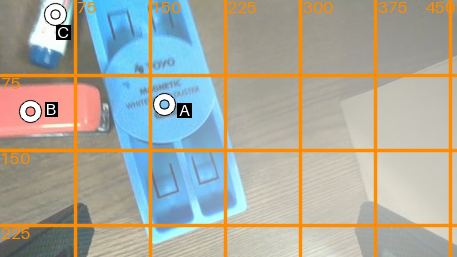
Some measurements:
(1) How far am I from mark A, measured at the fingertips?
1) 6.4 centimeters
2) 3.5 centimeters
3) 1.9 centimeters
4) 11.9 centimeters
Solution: 1) 6.4 centimeters
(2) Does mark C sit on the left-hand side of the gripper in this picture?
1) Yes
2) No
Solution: 1) Yes
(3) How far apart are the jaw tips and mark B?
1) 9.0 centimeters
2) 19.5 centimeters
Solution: 1) 9.0 centimeters
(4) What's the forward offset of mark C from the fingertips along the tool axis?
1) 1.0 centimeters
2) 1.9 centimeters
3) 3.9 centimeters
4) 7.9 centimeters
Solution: 4) 7.9 centimeters
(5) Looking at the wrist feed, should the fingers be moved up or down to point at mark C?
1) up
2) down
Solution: 1) up
